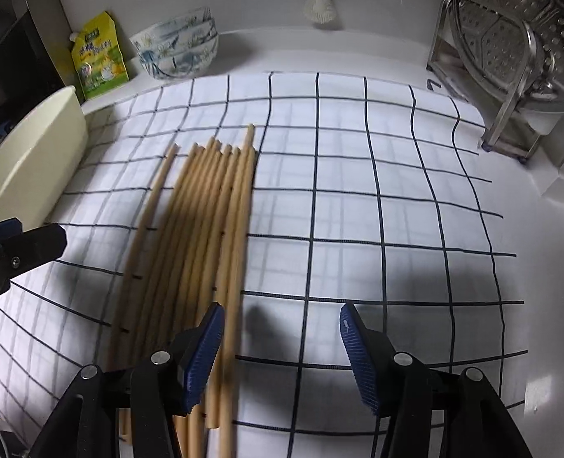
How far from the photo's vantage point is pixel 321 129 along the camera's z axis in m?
0.220

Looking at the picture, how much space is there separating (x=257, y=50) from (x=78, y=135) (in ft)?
0.990

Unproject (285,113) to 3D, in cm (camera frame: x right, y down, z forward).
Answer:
(0.3, -11.5, 23.3)

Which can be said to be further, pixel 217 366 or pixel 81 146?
pixel 81 146

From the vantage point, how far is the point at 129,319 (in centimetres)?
14.1

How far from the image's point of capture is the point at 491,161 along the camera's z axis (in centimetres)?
19.6

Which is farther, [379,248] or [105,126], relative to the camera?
[105,126]

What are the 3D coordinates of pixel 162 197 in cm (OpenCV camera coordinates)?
(-9.8, -2.8, 19.2)

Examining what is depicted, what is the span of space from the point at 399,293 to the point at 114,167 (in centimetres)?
28.2

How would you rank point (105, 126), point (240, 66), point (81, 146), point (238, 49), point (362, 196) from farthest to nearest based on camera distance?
point (238, 49)
point (240, 66)
point (105, 126)
point (81, 146)
point (362, 196)

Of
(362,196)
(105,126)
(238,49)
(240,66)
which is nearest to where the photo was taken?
(362,196)

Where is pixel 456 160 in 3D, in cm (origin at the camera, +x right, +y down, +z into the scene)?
(16.6, -7.0, 19.5)

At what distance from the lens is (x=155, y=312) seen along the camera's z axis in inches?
5.54

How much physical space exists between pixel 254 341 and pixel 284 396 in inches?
1.41

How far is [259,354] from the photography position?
0.128 meters

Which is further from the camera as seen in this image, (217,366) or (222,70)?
(222,70)

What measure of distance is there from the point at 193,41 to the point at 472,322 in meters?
0.397

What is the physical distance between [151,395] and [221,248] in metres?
0.114

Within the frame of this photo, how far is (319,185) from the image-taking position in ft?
0.606

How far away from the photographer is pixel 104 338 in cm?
13.4

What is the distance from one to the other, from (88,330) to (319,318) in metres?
0.167

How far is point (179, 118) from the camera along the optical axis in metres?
0.247

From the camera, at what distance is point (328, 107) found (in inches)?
8.93
